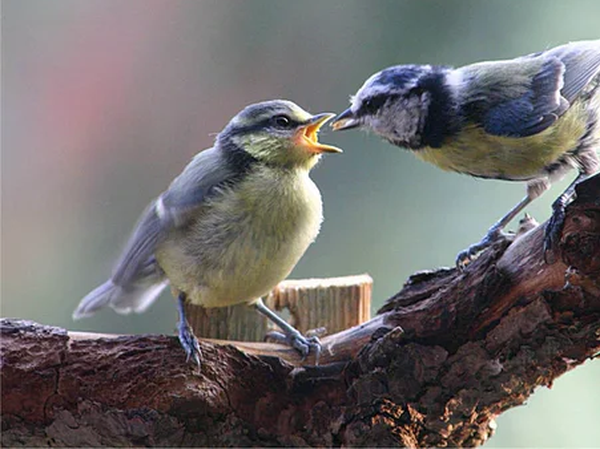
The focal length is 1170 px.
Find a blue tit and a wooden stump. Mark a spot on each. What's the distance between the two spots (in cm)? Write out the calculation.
Blue tit: at (516, 113), depth ≈ 30.5 cm
Wooden stump: at (298, 307), depth ≈ 33.1 cm
Difference across the image ≈ 8.0 cm
Depth difference = 33.1 - 30.5 = 2.6 cm
Distance = sqrt(difference across the image^2 + depth difference^2) = sqrt(8.0^2 + 2.6^2) = 8.4 cm
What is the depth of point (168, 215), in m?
0.325
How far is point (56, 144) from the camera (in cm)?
38.8
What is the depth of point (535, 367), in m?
0.281
